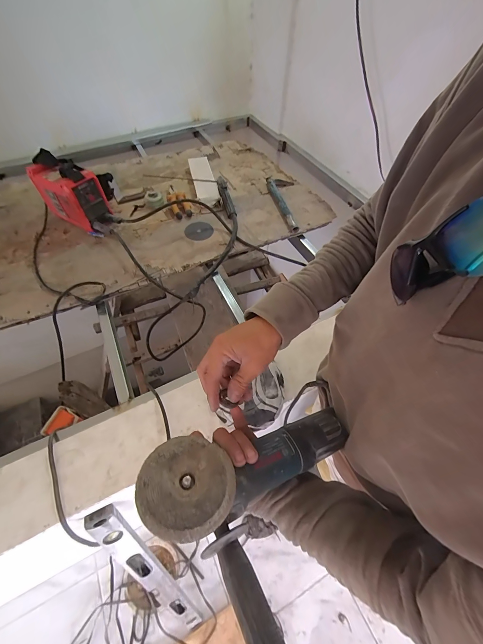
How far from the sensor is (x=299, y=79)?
3.532ft

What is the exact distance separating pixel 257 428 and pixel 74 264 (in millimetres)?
679

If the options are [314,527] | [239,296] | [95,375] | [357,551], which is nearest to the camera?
[357,551]

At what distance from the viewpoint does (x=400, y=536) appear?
0.284 metres

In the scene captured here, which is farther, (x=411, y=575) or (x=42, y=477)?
(x=42, y=477)

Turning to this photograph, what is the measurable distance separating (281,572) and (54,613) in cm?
76.8

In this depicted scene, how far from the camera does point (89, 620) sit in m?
0.864

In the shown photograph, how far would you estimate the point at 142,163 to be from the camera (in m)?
1.005

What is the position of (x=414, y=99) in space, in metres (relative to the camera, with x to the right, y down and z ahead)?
(0.514, -0.660, 0.784)

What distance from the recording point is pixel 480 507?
16.7 cm

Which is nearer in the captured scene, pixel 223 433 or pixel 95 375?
pixel 223 433

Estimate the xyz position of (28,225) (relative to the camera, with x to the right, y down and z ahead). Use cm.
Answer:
(-69.6, -31.4, 86.2)

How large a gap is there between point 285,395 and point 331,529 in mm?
277

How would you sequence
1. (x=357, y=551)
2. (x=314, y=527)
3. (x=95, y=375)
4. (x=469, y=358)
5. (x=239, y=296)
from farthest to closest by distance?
(x=95, y=375)
(x=239, y=296)
(x=314, y=527)
(x=357, y=551)
(x=469, y=358)

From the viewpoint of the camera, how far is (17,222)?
85.0 centimetres

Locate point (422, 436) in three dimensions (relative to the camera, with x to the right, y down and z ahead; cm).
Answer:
(14.4, 9.1, 21.0)

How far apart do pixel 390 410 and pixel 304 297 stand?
0.172 metres

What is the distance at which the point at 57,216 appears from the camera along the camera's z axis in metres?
0.855

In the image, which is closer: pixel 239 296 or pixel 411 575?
pixel 411 575

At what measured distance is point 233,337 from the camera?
0.346 meters

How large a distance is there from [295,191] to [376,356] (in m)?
0.880

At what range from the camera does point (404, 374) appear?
0.747 ft

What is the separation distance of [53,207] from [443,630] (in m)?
1.129
